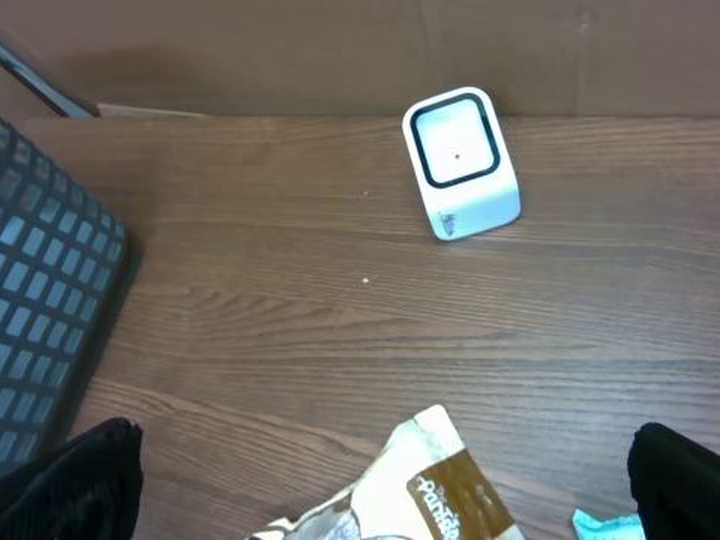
> Before grasping the snack bag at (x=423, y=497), what lateral and vertical alignment move is needed? In inches, please. Digits only. Use signs: + is right and up.
[+0.8, -10.0]
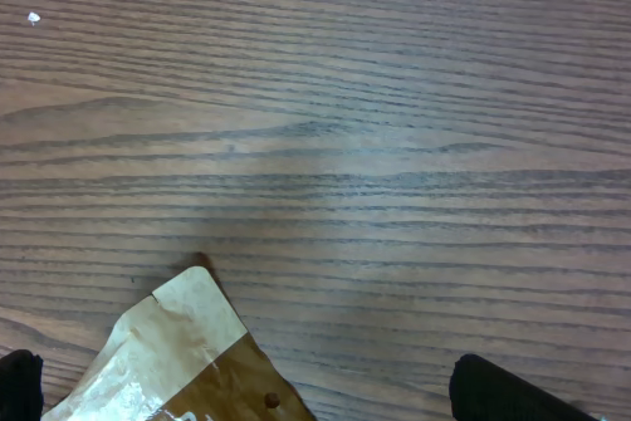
> Before grasping the snack bag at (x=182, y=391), what lateral and vertical alignment move is needed? In inches, please. Digits only. Positive means right and up.
[-1.3, -2.9]
